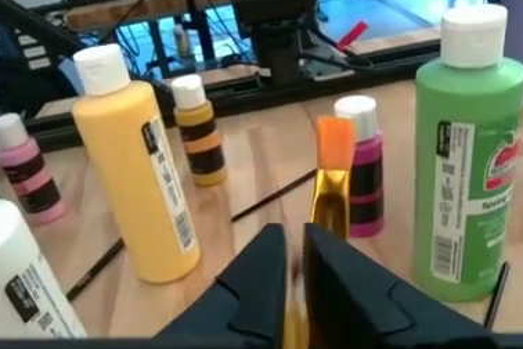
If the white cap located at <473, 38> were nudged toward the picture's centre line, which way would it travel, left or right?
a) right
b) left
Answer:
b)
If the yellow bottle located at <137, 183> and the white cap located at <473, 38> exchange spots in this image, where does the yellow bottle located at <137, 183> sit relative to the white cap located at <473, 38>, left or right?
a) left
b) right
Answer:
b)
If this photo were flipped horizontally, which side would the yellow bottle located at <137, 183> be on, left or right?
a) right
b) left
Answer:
a)
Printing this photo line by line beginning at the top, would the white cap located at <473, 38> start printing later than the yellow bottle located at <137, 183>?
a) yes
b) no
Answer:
b)
